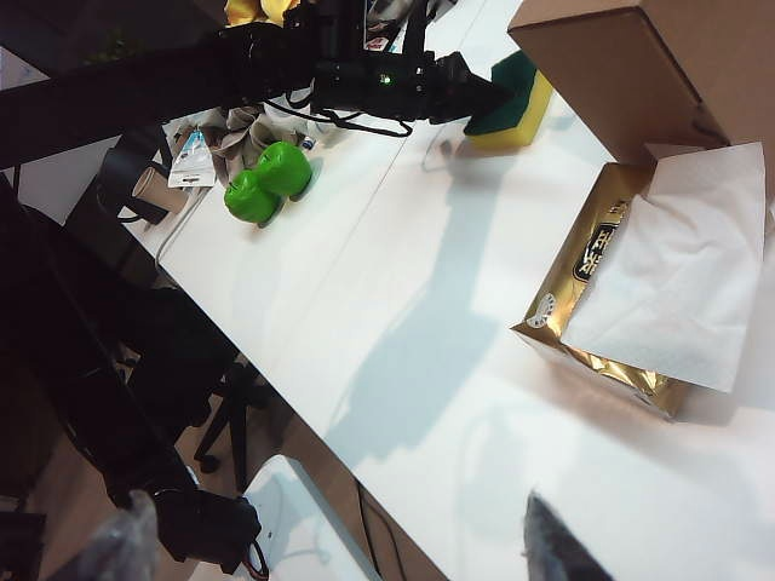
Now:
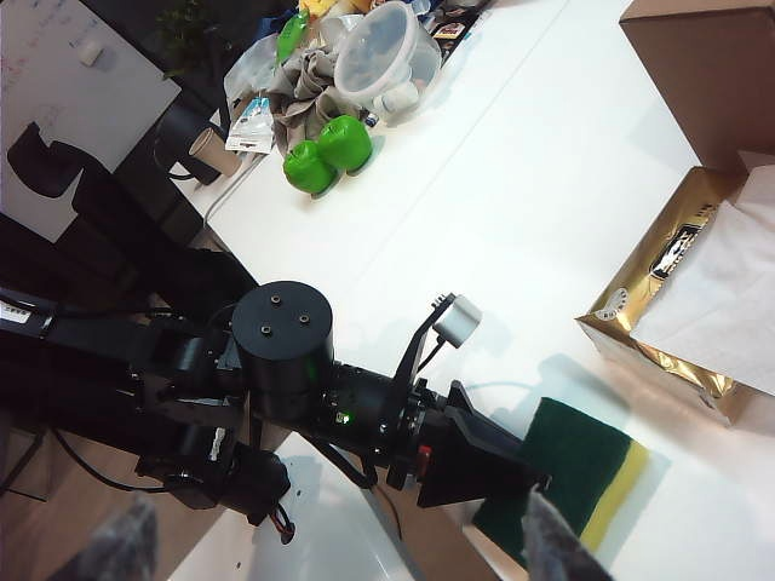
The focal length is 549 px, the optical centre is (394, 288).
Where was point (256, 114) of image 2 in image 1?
[195, 148]
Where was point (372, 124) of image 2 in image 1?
[309, 146]
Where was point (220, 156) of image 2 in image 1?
[164, 194]
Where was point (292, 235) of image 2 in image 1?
[242, 267]
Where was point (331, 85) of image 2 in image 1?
[262, 112]
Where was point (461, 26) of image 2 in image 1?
[385, 40]
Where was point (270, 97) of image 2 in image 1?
[204, 131]
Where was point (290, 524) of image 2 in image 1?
[264, 568]
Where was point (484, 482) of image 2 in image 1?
moved
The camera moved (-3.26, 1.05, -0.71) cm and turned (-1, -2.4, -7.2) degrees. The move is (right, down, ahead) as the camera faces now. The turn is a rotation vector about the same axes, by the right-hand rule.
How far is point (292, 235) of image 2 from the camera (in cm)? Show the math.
Same point in image 1: (242, 267)
Lens distortion: small
Without the rotation = (242, 267) rotated by (1, 2.4, 7.2) degrees = (271, 240)
Parallax in x = 271 − 292 = -21 px
Pixels from centre = 271 − 394 = -123 px
Depth = (focal length × move right − pixels from centre × move ahead) / parallax = (549 × (-3.26) − (-123) × (-0.71)) / (-21) = (-1789.74 − 87.33) / (-21) = -1877.07 / (-21) = 89.4 cm
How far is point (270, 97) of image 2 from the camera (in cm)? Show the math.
Same point in image 1: (204, 131)
Lens distortion: small
Without the rotation = (204, 131) rotated by (1, 2.4, 7.2) degrees = (250, 102)
Parallax in x = 250 − 270 = -20 px
Pixels from centre = 250 − 394 = -144 px
Depth = (focal length × move right − pixels from centre × move ahead) / parallax = (549 × (-3.26) − (-144) × (-0.71)) / (-20) = (-1789.74 − 102.24) / (-20) = -1891.98 / (-20) = 94.6 cm
